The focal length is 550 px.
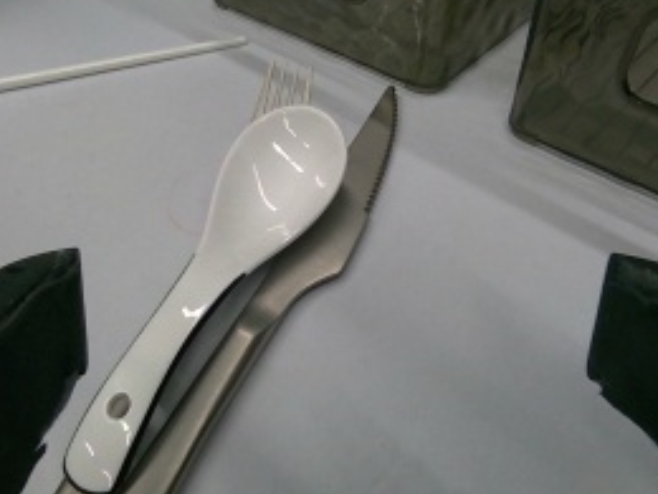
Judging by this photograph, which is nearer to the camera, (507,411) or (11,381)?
(11,381)

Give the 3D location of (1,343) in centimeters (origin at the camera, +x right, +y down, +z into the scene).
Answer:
(-3.7, 1.1, 5.9)

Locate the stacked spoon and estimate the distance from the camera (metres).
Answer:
(234,259), 0.162 metres

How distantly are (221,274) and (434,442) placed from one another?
71 mm

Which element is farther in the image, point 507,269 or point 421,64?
point 421,64

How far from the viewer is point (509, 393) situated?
0.15m

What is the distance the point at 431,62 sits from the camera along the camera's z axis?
0.22 meters

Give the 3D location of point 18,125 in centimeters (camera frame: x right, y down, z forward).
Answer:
(-14.1, -5.5, 23.7)

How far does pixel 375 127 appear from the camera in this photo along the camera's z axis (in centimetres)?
21.6

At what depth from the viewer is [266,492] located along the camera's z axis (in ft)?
0.44

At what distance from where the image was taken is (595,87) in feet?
0.59

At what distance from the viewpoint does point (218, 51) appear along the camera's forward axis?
0.868 feet

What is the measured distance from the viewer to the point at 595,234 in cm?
18.0

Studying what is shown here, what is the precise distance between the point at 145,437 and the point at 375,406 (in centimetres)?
6.1

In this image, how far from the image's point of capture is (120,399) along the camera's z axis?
0.13m

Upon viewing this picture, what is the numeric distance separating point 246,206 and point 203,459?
78 millimetres

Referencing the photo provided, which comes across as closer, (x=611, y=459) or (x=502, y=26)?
(x=611, y=459)

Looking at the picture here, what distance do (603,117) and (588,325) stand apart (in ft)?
0.23
